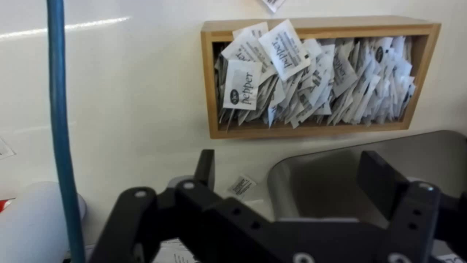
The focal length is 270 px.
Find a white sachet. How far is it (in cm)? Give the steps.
Position in the image: (279, 41)
Edges: (273, 28), (298, 72)
Apparent size = √((298 − 273)² + (72 − 28)²) = 51 px
Actual size ≈ 3.8 cm
Depth = focal length × actual size ÷ apparent size = 270 × 3.8 ÷ 51 = 20.1 cm
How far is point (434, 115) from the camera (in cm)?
31.2
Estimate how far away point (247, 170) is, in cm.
33.1
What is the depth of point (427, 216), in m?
0.09
